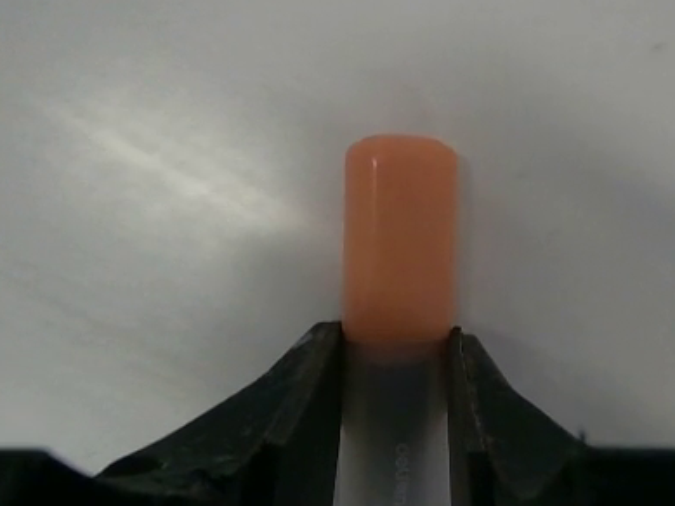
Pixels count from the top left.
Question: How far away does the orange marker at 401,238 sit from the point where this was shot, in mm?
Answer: ~139 mm

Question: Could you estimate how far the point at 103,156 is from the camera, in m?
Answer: ~0.16 m

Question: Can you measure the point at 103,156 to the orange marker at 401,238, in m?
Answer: ~0.07 m

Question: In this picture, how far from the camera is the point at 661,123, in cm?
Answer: ~16 cm

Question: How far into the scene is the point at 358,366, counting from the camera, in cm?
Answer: ~14 cm

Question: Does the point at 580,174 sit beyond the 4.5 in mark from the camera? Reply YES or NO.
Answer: YES

